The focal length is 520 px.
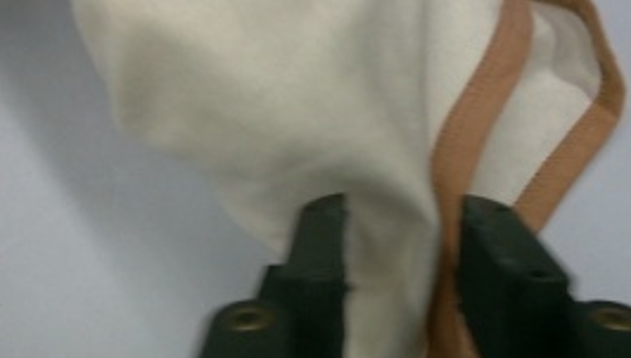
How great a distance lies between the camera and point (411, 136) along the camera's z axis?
0.097 meters

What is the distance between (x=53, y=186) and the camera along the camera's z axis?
0.494 ft

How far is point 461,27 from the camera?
12.0cm

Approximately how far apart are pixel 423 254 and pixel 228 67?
50 mm

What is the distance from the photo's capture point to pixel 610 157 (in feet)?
0.522

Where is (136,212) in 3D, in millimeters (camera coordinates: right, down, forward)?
(-49, 9, 147)

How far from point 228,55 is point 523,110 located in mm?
98

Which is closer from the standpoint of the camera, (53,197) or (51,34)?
(53,197)

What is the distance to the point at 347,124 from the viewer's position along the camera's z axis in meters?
0.094

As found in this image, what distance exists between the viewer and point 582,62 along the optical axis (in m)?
0.167

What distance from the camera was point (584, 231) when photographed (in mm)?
148

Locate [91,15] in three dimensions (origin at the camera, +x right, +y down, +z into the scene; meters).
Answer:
(-0.040, -0.029, 0.098)

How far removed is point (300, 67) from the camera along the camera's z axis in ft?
0.309

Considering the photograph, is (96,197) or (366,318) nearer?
(366,318)

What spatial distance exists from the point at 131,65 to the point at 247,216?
0.133ft

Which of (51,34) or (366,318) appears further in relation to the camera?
(51,34)

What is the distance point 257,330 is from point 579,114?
0.443 feet

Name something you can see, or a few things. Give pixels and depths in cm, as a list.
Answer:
- cloth (311, 67): 9.4 cm
